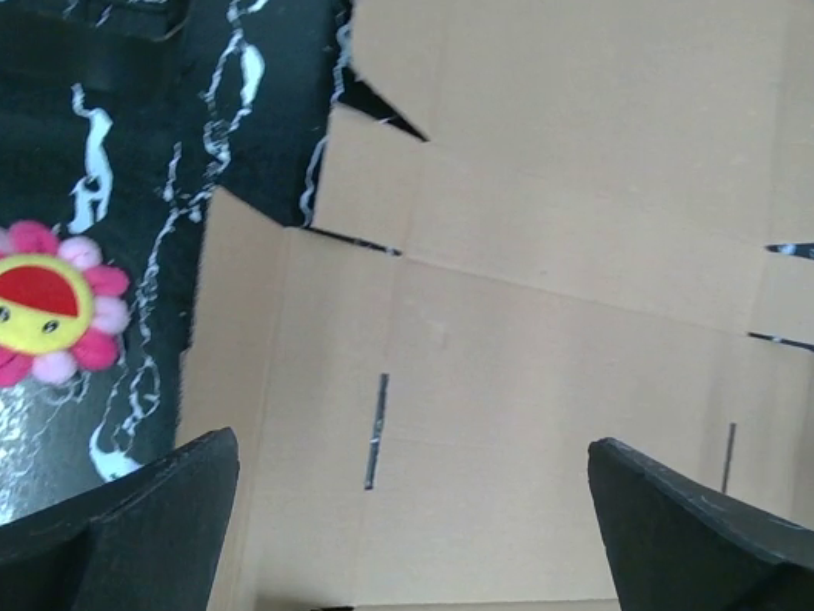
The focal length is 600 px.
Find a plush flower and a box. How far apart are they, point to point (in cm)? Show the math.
Plush flower: at (26, 302), depth ≈ 22.5 cm
Box: at (573, 282), depth ≈ 34.7 cm
Difference across the image ≈ 23.8 cm
Depth difference = 34.7 − 22.5 = 12.2 cm
Straight-line distance = √(difference across the image² + depth difference²) = √(23.8² + 12.2²) = 26.7 cm
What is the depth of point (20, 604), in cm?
6.8
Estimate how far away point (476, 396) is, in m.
0.327
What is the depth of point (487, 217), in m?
0.323
